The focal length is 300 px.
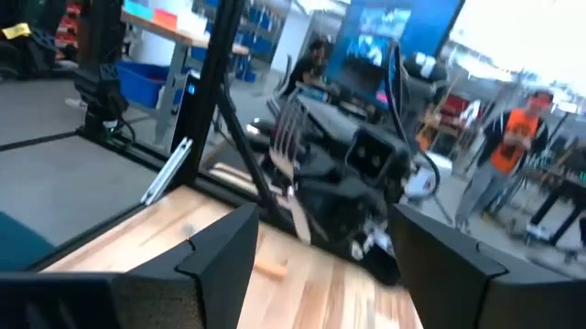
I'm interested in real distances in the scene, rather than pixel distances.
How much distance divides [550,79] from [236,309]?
18.832 feet

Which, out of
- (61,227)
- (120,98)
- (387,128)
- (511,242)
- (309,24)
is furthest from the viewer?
(309,24)

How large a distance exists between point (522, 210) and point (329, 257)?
4.883 m

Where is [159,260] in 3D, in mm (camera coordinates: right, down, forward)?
(-30, 21, 64)

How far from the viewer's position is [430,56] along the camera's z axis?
895 mm

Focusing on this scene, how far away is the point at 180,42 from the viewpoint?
1.958m

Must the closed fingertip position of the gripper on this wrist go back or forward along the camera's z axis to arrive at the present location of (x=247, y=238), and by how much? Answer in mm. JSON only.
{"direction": "back", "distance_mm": 20}

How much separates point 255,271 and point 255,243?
0.434 meters

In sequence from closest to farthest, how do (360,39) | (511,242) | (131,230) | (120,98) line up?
(131,230), (120,98), (360,39), (511,242)

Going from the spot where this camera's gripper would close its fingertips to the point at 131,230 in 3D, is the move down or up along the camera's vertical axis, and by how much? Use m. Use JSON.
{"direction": "down", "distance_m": 0.088}

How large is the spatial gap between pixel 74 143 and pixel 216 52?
2218 millimetres

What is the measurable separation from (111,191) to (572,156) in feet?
17.218

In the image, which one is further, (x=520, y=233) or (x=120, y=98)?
(x=520, y=233)

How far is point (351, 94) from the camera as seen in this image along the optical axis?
1260mm

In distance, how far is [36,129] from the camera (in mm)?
2142

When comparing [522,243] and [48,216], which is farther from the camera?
[522,243]

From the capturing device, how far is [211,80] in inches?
22.31

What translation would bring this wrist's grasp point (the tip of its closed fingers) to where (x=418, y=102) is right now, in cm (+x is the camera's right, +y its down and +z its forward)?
(16.5, -10.9, 31.6)

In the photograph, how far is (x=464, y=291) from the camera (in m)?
0.065

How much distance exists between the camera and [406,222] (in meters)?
0.090

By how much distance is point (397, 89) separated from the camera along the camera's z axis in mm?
440

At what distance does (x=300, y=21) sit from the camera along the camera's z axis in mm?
4965

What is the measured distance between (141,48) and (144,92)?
5.529 ft

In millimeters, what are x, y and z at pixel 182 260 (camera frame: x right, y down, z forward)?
(-25, 21, 64)

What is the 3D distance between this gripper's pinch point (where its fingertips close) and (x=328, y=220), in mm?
140

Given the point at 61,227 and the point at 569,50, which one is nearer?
the point at 61,227

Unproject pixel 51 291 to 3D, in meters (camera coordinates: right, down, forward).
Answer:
(-0.029, 0.015, 0.034)
